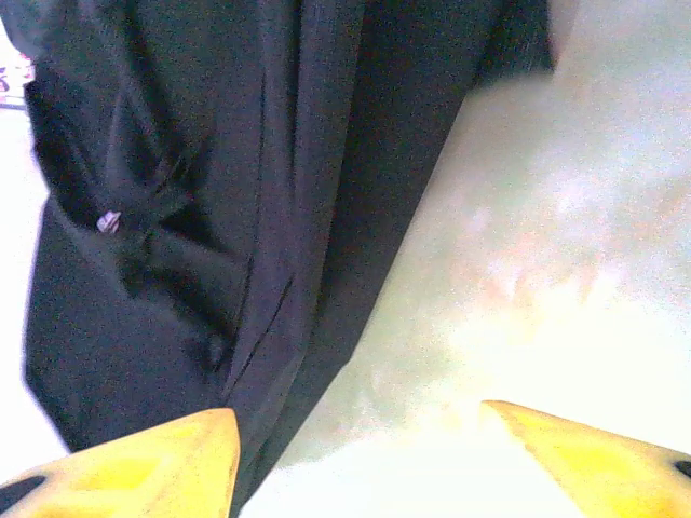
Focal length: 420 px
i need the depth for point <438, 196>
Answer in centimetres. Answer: About 14.1 cm.
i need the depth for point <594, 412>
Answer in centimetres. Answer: About 11.6 cm.
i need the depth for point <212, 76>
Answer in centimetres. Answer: About 16.6 cm.
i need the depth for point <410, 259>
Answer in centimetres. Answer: About 15.2 cm.
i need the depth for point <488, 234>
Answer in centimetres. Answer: About 13.0 cm.
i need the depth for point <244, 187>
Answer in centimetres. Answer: About 17.5 cm.
